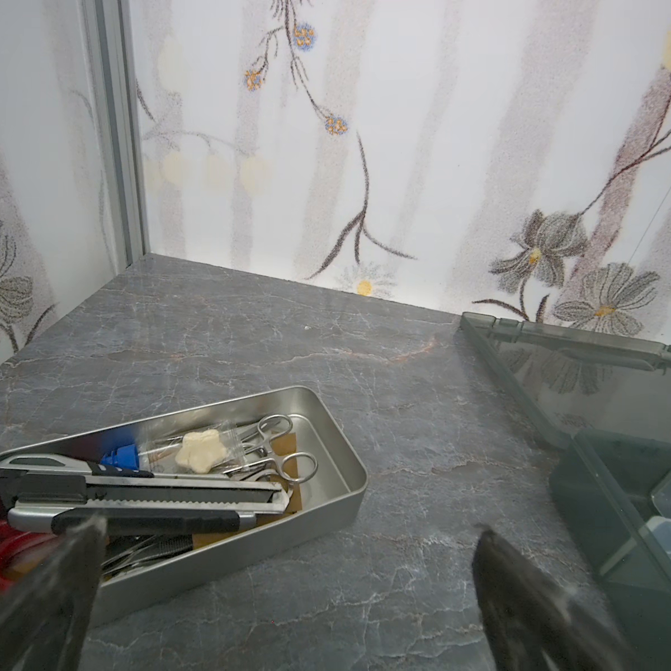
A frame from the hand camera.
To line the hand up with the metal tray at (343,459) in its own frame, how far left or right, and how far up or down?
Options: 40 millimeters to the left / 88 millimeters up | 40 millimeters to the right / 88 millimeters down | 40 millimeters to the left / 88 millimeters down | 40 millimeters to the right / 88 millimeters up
40 millimeters to the right / 88 millimeters down
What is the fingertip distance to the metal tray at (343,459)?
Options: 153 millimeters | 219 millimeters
153 millimeters
